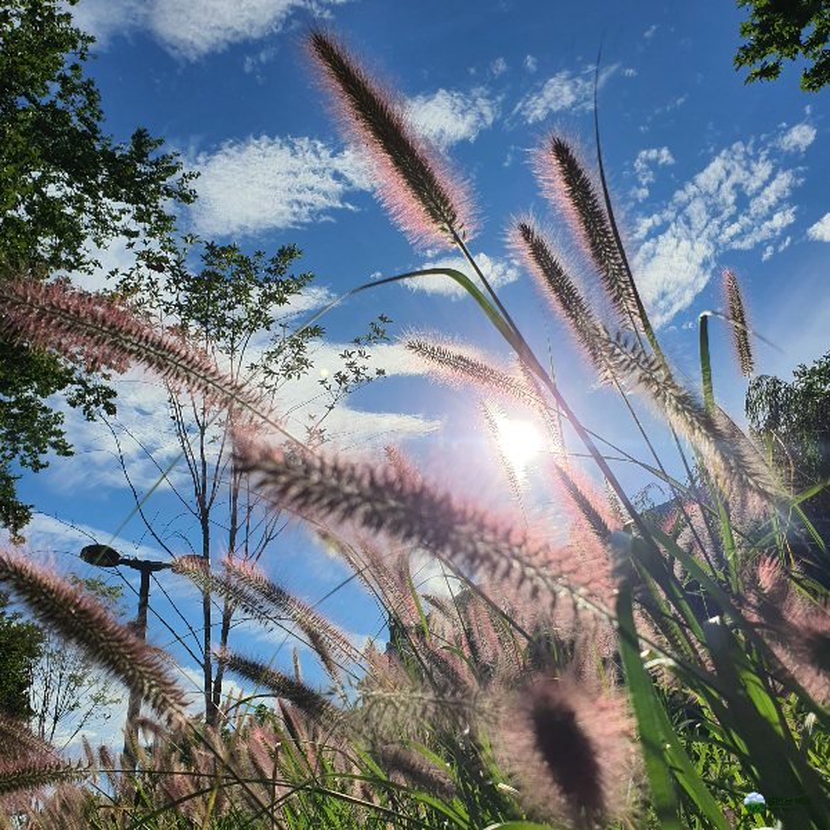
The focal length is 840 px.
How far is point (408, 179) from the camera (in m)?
0.68
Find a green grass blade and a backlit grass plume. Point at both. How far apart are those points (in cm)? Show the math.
Green grass blade: at (645, 715), depth ≈ 32.6 cm
Backlit grass plume: at (421, 520), depth ≈ 34.9 cm
Difference across the image ≈ 11.4 cm
Depth difference = 34.9 - 32.6 = 2.3 cm
Straight-line distance = √(difference across the image² + depth difference²) = √(11.4² + 2.3²) = 11.6 cm
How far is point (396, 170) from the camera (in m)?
0.68
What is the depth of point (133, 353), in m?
0.53
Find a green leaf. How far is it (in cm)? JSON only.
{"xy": [706, 367], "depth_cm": 54.2}
